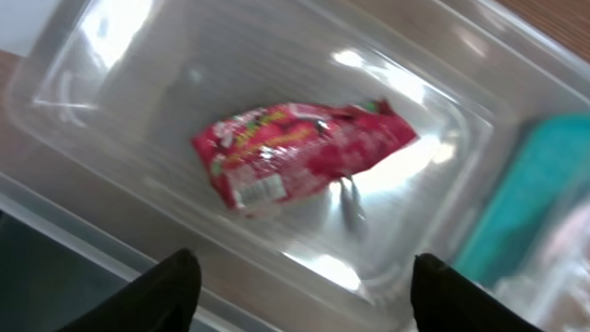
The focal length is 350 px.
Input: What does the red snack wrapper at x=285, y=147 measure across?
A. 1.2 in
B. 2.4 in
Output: B. 2.4 in
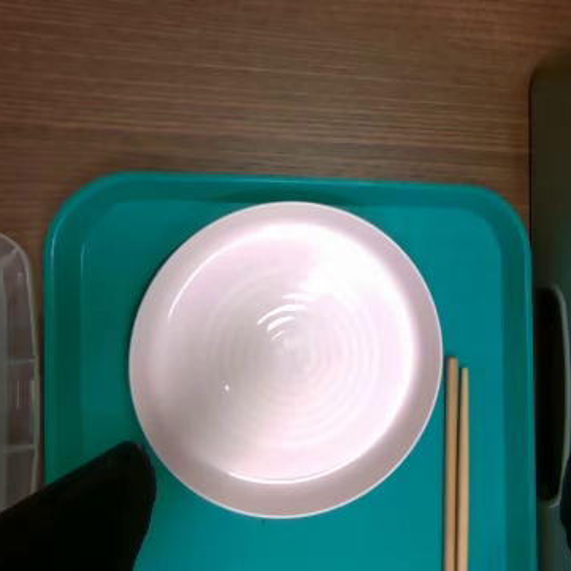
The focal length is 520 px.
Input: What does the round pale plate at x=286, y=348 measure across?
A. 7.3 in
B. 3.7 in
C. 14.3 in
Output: A. 7.3 in
